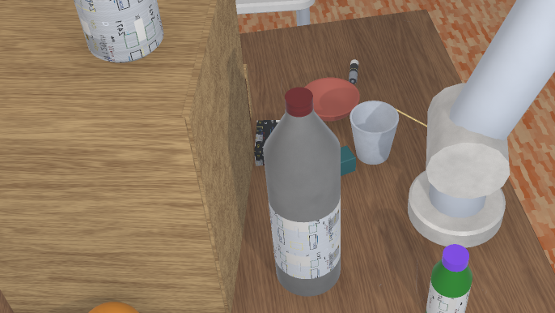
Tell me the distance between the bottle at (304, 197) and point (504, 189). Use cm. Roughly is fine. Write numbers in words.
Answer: thirty-nine centimetres
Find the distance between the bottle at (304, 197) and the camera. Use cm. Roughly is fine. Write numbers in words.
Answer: eighty-two centimetres
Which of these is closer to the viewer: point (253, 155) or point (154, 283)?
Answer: point (154, 283)
